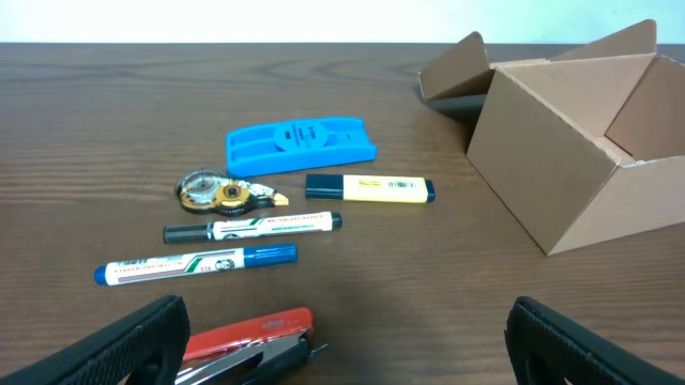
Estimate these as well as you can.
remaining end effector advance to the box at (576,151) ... 153mm
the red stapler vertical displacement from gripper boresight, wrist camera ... down by 100mm
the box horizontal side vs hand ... right
